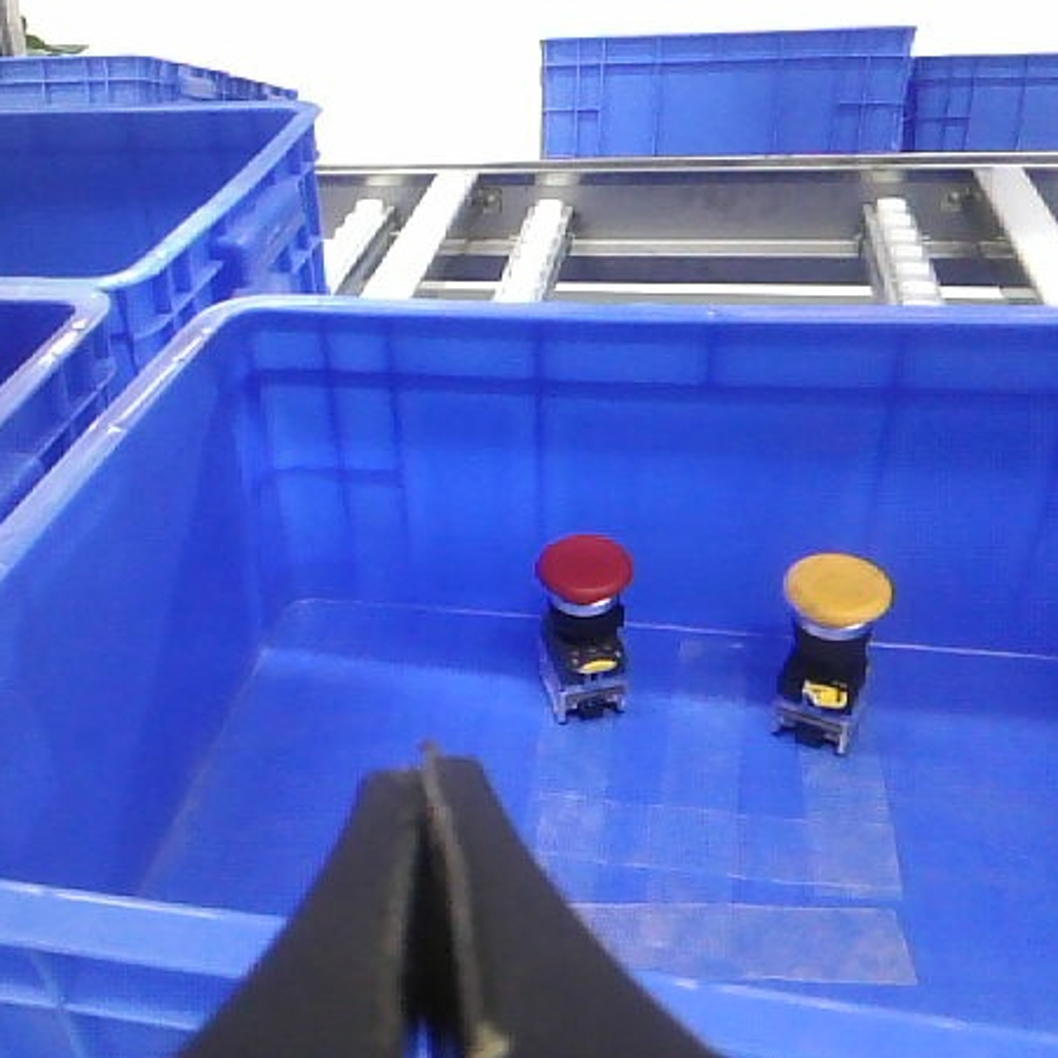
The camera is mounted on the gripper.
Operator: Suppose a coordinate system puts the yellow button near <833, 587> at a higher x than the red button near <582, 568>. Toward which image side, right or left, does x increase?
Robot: right
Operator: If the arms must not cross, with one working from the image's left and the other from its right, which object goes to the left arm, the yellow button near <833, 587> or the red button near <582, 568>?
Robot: the red button
